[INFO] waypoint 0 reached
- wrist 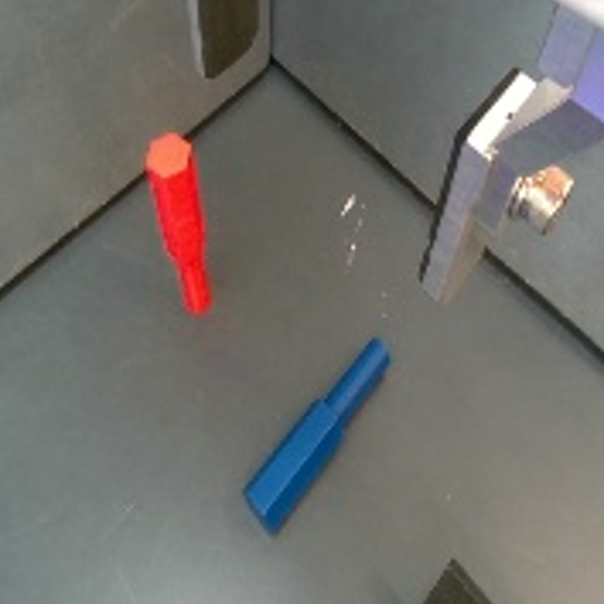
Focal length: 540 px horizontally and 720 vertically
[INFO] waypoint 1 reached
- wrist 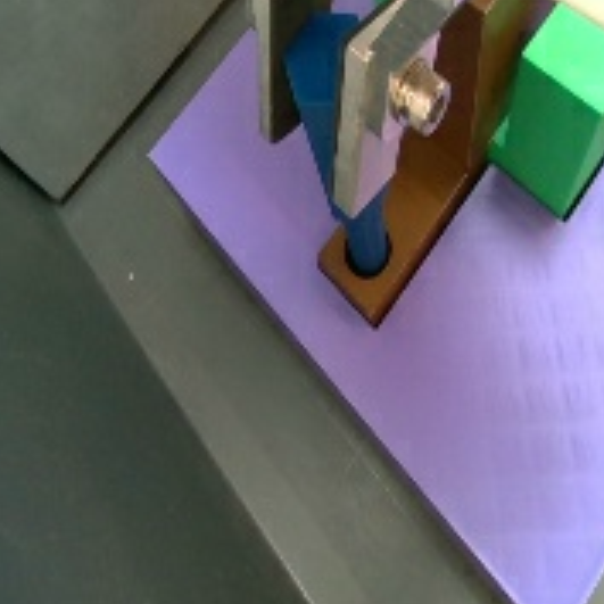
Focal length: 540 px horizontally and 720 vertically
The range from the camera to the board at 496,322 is 209 millimetres.
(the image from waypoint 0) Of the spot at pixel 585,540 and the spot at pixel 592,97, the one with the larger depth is the spot at pixel 585,540.
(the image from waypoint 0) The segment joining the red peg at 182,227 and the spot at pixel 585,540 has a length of 243 millimetres.
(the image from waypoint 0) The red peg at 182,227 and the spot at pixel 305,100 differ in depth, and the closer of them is the red peg at 182,227.
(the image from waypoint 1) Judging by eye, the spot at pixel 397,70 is 114 millimetres from the camera.
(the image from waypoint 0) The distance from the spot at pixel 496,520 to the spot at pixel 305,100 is 261 millimetres.
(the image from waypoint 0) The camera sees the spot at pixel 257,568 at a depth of 277 millimetres.
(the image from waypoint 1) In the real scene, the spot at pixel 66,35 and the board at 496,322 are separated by 274 millimetres, point to point.
